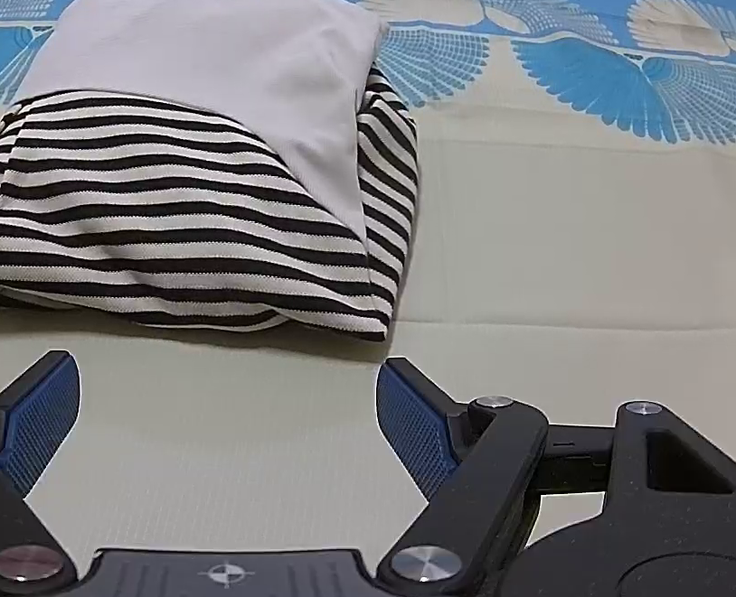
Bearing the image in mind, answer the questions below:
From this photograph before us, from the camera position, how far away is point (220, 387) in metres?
0.336

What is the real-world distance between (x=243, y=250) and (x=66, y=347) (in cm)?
11.2

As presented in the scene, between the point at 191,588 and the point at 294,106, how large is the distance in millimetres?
369

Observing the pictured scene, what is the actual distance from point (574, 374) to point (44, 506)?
27.6cm

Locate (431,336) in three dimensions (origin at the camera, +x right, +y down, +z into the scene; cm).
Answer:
(3.5, 2.1, 36.6)

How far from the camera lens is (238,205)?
1.145 ft

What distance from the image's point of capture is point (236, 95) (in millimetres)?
398

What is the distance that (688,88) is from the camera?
22.79 inches

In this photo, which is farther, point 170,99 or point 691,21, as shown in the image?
point 691,21

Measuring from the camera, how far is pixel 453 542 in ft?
0.221

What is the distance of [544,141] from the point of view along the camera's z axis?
502mm

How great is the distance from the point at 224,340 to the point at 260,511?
0.100 meters

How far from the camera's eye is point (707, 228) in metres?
0.446

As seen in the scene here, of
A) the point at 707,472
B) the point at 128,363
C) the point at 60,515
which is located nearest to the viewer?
the point at 707,472

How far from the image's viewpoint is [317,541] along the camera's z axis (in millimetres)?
288

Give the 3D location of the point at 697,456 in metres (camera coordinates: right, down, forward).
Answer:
(0.045, 0.022, 0.082)

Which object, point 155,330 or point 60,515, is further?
point 155,330

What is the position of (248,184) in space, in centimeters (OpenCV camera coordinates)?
(-6.4, -6.1, 35.8)

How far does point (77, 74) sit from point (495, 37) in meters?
0.396

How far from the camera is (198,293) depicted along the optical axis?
0.341 metres

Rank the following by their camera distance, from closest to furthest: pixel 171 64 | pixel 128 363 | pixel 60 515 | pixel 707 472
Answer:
pixel 707 472
pixel 60 515
pixel 128 363
pixel 171 64

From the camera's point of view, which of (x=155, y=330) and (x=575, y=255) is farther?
(x=575, y=255)

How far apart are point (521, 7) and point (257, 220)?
1.512ft
